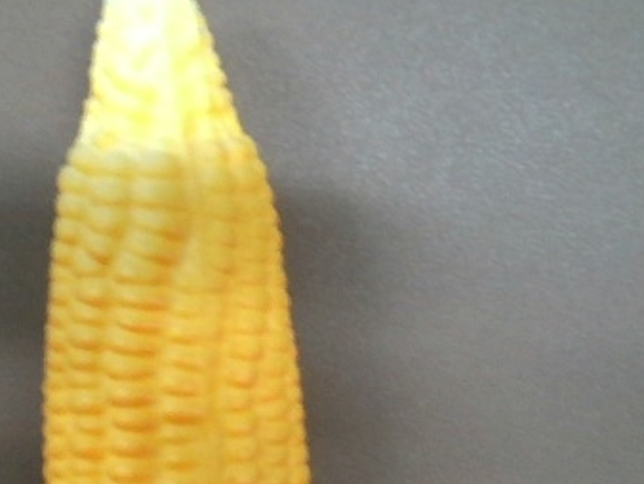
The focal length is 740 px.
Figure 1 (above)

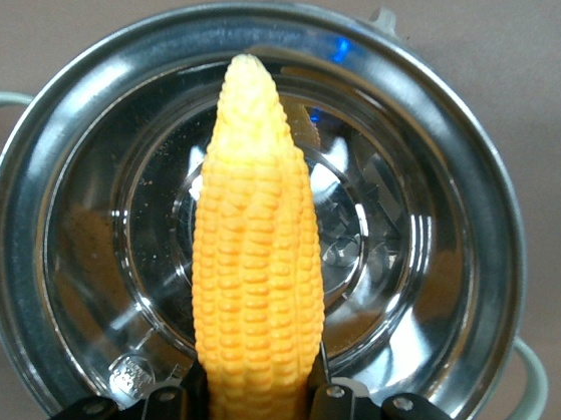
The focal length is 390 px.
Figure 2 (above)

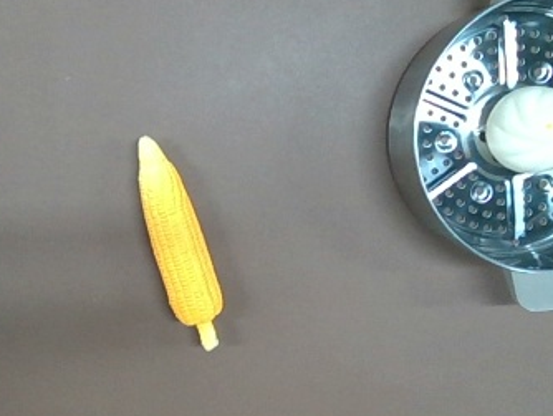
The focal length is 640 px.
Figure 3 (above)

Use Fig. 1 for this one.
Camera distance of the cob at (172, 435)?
4.5 inches
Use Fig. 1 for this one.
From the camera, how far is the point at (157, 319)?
4.5 inches
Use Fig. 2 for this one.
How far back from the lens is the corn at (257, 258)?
4.8 inches
